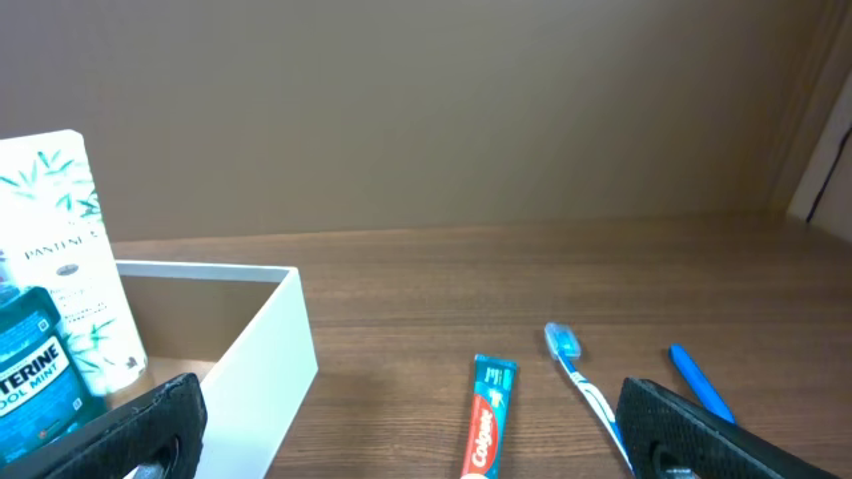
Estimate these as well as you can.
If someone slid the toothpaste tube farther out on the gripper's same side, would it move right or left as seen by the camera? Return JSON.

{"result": "right"}

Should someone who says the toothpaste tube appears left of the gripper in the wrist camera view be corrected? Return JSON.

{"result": "yes"}

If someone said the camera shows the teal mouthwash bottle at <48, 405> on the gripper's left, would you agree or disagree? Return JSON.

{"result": "agree"}

